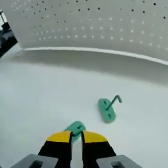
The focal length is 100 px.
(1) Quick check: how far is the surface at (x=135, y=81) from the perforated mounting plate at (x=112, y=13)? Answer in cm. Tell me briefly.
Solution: Roughly 15.9 centimetres.
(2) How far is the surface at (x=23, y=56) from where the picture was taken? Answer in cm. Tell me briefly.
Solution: Roughly 36.9 centimetres from the viewpoint.
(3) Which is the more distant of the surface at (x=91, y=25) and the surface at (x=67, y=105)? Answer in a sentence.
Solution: The surface at (x=91, y=25) is the more distant one.
